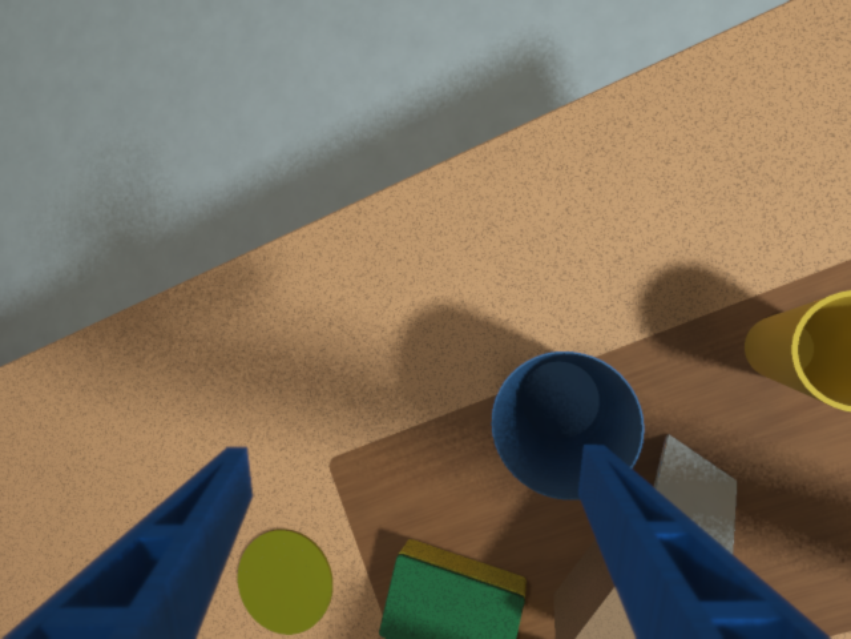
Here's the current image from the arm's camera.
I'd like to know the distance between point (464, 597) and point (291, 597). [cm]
~16.3 centimeters
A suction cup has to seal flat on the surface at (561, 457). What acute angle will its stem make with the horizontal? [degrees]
~6 deg
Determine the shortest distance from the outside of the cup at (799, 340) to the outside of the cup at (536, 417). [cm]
~8.9 centimeters
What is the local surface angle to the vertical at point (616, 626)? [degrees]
~90 deg
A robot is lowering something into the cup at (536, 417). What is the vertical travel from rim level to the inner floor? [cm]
~12.9 centimeters
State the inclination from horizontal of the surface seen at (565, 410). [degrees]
~0 deg
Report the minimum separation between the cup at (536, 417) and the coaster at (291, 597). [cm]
~20.9 centimeters
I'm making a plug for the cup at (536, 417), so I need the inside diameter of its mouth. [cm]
~8.1 centimeters
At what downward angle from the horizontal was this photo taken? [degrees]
~77 deg
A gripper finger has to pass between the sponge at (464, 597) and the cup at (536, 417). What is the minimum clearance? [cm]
~10.8 centimeters
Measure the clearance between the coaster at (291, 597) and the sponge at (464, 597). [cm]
~5.3 centimeters
